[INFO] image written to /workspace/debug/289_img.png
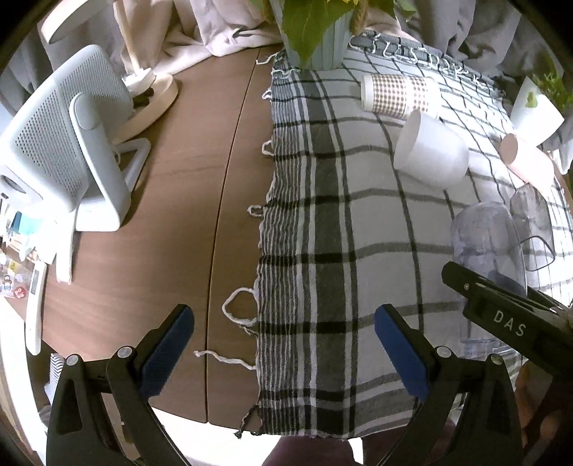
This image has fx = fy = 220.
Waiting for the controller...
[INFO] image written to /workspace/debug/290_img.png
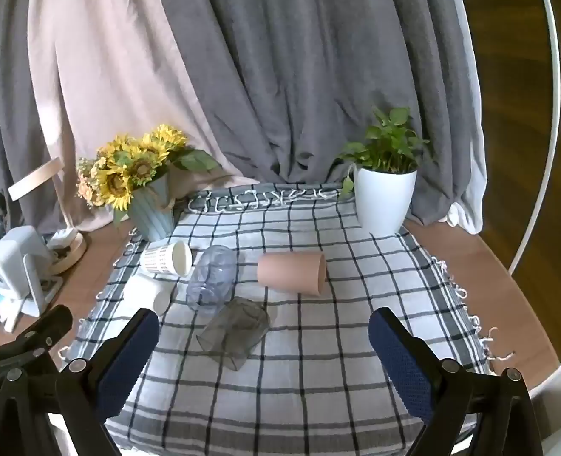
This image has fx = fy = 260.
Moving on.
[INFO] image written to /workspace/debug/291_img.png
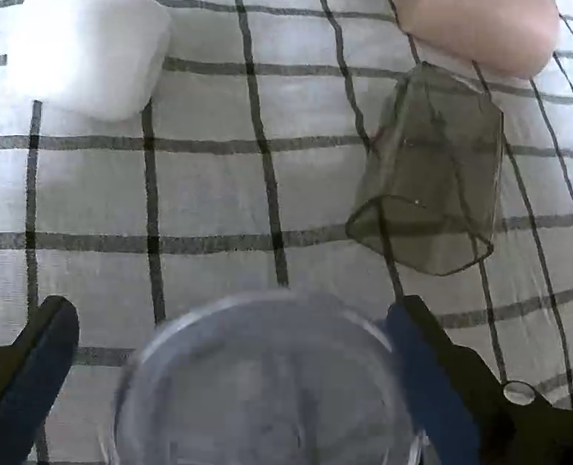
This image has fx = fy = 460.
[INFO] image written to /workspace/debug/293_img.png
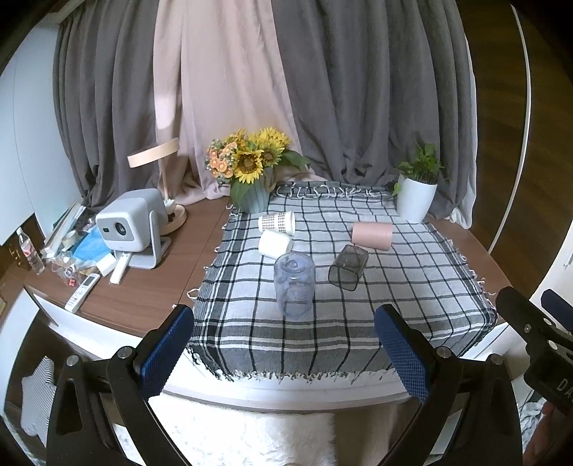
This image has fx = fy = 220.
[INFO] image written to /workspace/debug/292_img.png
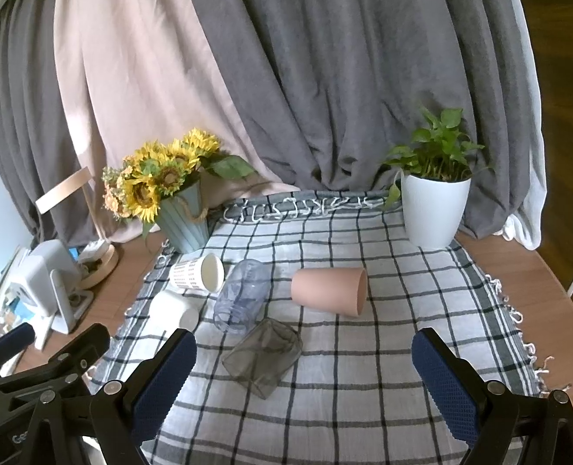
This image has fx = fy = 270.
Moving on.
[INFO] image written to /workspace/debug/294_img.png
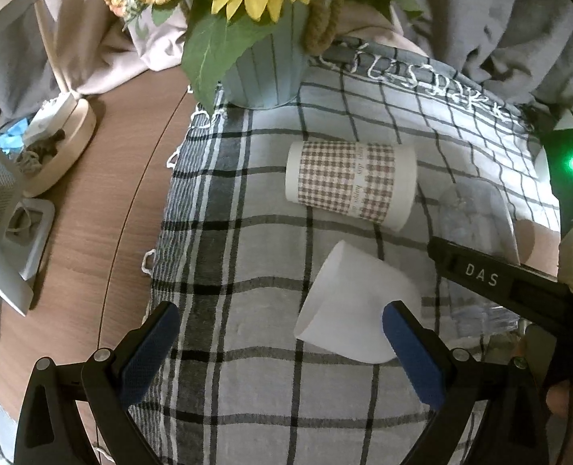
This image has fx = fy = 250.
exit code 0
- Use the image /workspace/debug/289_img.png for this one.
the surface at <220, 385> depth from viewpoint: 15 centimeters
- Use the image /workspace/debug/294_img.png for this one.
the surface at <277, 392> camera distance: 15 centimeters
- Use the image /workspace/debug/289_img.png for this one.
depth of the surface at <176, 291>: 17 centimeters
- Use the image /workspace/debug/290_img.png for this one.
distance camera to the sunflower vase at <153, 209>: 56 centimeters
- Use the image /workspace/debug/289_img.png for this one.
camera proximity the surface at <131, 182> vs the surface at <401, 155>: The surface at <401, 155>
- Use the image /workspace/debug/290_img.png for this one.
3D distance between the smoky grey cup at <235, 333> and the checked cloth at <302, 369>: 12 centimeters
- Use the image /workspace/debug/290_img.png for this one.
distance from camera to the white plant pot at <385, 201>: 50 centimeters
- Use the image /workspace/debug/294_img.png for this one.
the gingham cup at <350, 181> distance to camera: 16 centimeters
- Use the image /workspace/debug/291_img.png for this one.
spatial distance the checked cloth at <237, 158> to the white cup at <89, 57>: 9 centimeters
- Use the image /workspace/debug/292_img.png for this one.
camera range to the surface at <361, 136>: 52 centimeters
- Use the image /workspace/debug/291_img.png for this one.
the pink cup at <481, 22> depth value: 26 centimeters
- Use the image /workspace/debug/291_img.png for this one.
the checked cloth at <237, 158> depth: 23 centimeters
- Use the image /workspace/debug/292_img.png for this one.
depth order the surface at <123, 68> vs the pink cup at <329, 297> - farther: The surface at <123, 68>
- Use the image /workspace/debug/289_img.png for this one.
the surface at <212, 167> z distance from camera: 22 centimeters
